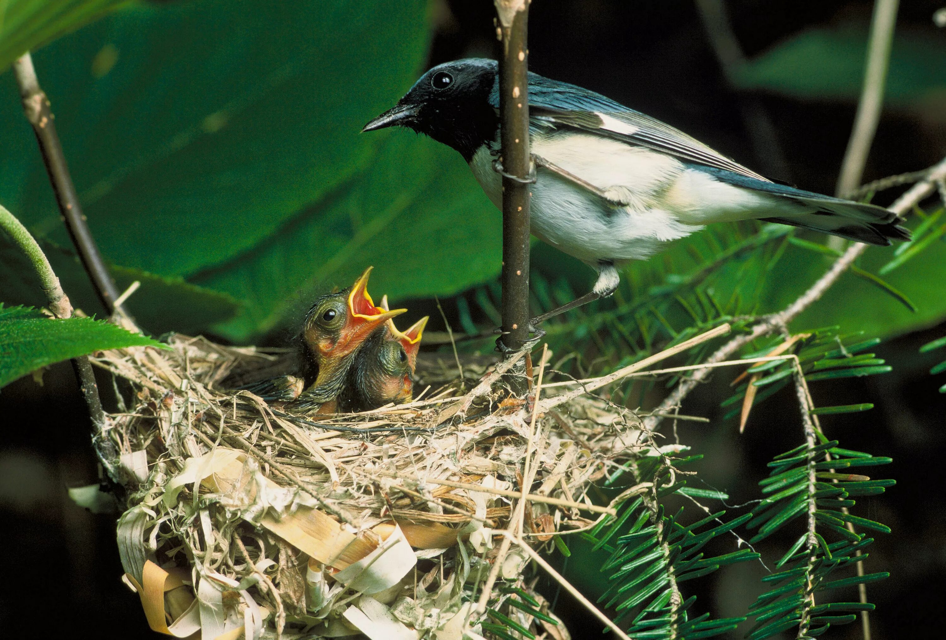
Along the camera's viewing axis, the spot at x=203, y=56 is 26.7 cm out.
With the adult bird at x=612, y=172 set to zero depth, the spot at x=363, y=3 sits at 4.6 cm.
As the crow flies, the spot at x=203, y=56 to the adult bird at x=612, y=172 is 12.4 cm.
